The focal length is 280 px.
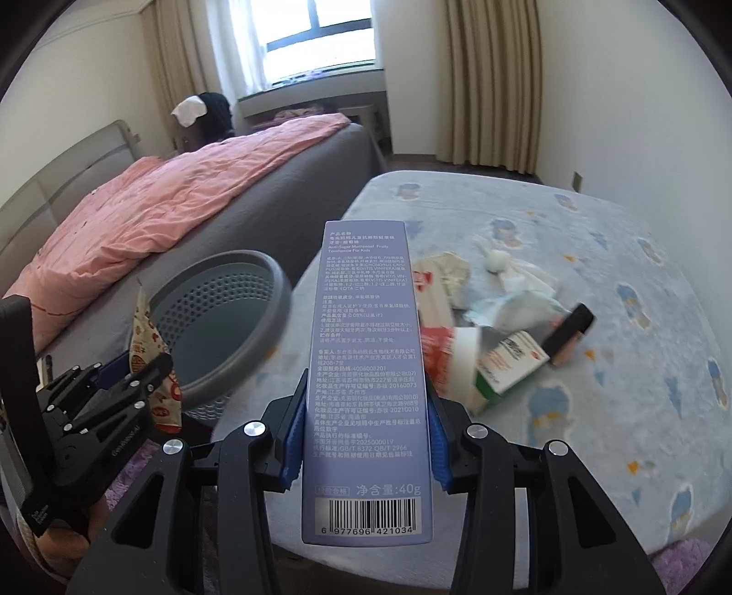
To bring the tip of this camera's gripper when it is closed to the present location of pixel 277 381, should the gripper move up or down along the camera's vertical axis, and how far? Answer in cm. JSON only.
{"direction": "down", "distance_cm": 3.6}

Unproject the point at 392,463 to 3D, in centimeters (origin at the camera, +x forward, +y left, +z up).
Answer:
(8.1, -0.8, -5.1)

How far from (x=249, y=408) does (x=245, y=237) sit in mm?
406

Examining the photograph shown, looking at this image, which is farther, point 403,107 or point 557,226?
point 403,107

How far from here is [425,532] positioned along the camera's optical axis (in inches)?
2.58

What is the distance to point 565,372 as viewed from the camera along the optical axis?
219 mm

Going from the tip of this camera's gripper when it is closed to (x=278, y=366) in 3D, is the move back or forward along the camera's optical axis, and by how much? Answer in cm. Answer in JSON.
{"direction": "forward", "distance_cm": 13.7}

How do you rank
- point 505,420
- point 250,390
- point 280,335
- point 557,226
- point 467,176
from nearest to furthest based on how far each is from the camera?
point 505,420 < point 250,390 < point 280,335 < point 557,226 < point 467,176

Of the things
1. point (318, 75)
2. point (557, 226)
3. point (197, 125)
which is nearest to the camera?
point (557, 226)

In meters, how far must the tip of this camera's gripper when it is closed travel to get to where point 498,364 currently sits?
0.130

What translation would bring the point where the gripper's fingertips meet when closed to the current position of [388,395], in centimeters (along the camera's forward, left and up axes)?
(-3.4, -0.6, 0.5)

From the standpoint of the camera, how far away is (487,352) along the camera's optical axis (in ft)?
0.762

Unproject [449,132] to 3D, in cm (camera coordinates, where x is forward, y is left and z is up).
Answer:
(157.5, -55.5, 116.6)

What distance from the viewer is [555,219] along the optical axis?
0.407 m

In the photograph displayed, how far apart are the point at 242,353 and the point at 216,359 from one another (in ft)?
0.923

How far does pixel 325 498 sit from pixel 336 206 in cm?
90.8

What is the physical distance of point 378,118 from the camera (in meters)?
1.891

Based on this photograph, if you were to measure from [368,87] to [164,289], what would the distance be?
2.129 meters

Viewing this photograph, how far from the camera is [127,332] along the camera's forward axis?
1.036ft

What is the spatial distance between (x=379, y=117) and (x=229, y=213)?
1937 mm

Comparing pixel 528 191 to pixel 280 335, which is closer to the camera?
pixel 280 335

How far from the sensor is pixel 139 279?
15.00 inches

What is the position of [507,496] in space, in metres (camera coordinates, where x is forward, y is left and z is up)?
(0.049, -0.033, -0.045)

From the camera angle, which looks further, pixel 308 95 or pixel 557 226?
pixel 308 95

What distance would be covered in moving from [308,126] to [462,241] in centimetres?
83.4

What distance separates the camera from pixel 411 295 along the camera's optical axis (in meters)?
0.121

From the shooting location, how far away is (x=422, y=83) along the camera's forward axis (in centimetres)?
144.7
